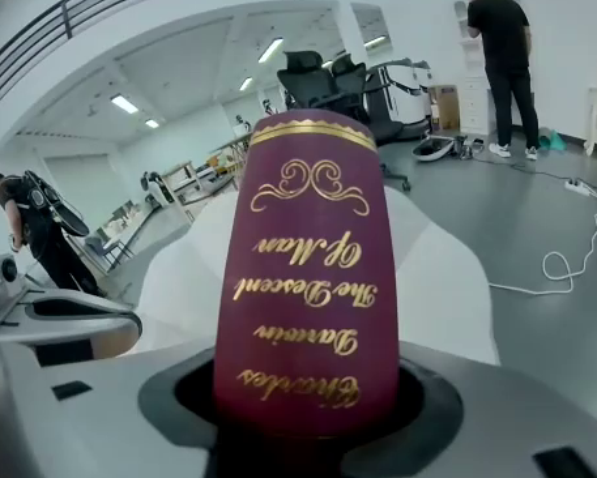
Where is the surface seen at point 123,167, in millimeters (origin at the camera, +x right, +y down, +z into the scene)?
(-5868, -2368, 5131)

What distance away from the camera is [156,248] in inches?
88.63

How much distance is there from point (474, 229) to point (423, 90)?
256.5 centimetres

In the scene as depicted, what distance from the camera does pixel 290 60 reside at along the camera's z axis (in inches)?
42.67

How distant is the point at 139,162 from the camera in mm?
5393

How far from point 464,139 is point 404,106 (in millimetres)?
922

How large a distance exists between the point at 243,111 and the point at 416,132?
20.992 ft

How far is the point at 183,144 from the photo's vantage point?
5.919m

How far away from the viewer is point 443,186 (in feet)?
3.764

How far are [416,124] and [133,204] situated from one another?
24.864 feet

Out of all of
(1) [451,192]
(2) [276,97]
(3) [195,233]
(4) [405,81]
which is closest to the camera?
(3) [195,233]

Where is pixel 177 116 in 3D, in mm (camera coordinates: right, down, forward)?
(-4071, -4067, 5369)

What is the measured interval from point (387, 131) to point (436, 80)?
2.525 m

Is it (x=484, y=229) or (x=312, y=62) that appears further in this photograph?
(x=312, y=62)

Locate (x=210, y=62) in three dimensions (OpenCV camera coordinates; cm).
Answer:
(-184.2, -368.5, 308.7)

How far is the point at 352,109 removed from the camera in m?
1.408

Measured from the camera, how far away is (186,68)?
2.870 meters

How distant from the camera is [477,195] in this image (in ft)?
3.129

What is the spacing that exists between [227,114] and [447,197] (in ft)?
24.524

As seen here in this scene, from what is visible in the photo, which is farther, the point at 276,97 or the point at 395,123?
the point at 276,97

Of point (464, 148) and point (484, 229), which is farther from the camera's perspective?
point (464, 148)

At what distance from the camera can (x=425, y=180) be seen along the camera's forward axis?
1.274 metres

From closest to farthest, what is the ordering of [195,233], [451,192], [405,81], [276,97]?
[195,233] → [451,192] → [405,81] → [276,97]
